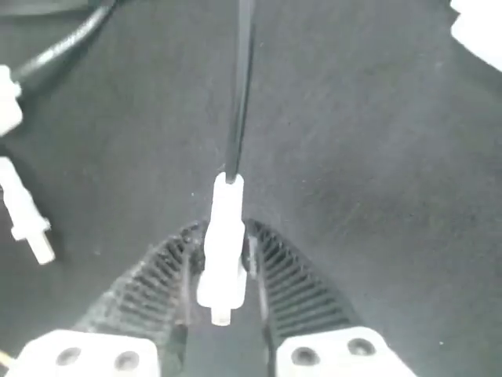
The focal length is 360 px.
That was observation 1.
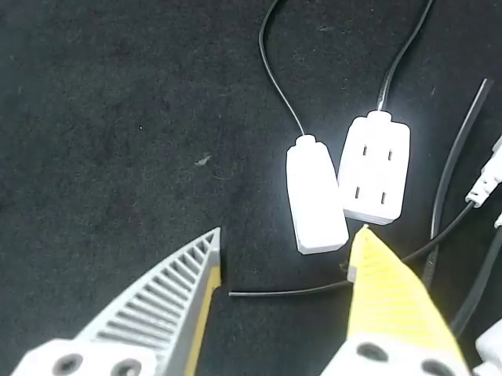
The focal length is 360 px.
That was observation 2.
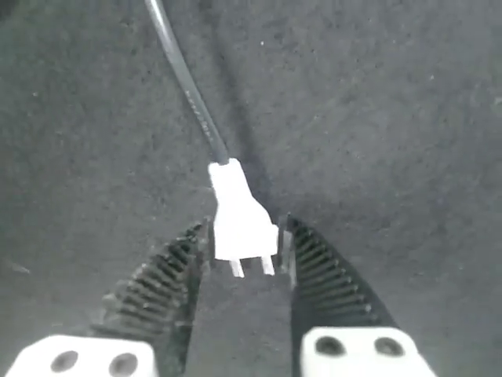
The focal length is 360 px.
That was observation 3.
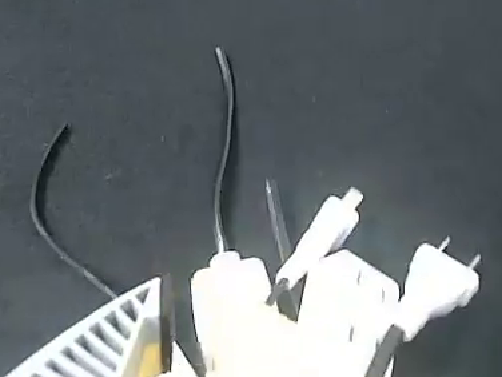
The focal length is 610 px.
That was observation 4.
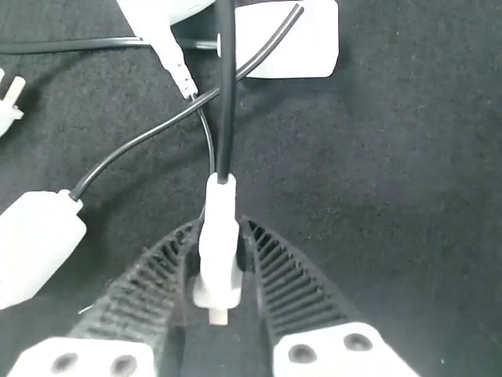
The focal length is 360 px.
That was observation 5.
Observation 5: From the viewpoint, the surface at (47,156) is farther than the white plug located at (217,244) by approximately 59 mm.
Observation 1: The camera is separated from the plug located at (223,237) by 119 mm.
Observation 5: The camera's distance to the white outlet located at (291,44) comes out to 155 mm.
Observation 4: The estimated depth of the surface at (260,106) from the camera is 287 mm.
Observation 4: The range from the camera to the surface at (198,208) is 256 mm.
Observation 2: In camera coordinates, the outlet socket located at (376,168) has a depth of 163 mm.
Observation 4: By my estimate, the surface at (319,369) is 103 mm from the camera.
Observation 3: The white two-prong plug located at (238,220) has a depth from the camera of 118 mm.
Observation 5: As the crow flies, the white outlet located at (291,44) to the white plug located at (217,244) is 94 mm.
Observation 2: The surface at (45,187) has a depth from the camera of 191 mm.
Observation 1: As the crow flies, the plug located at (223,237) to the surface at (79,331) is 51 mm.
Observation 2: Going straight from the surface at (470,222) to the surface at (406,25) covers 113 mm.
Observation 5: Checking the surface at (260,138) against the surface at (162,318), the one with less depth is the surface at (162,318).
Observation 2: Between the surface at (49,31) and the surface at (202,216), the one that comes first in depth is the surface at (202,216).
